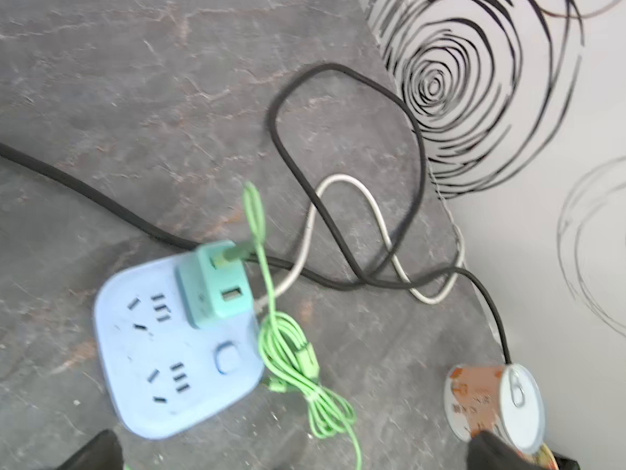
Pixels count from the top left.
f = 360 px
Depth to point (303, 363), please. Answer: 0.258 m
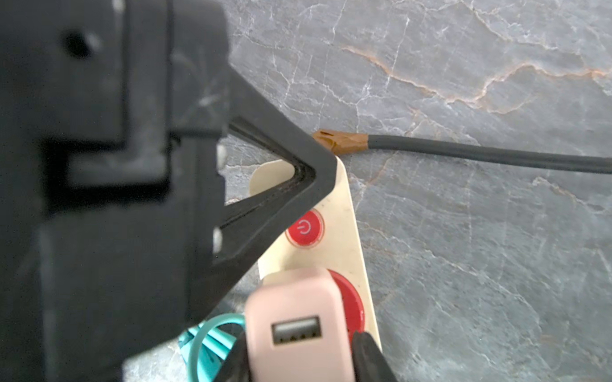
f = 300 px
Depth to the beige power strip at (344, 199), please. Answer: 0.134 m
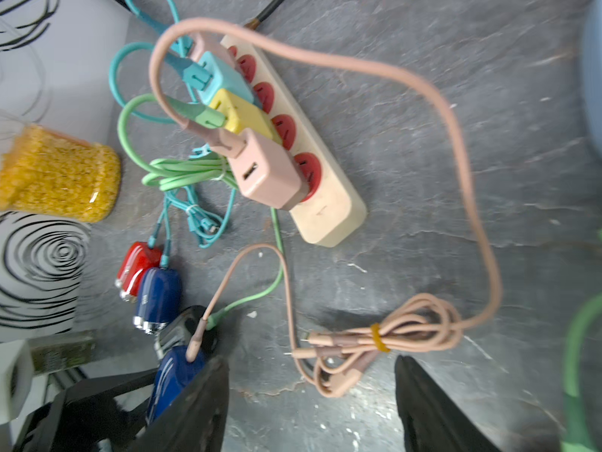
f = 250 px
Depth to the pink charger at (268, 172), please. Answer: 0.149 m
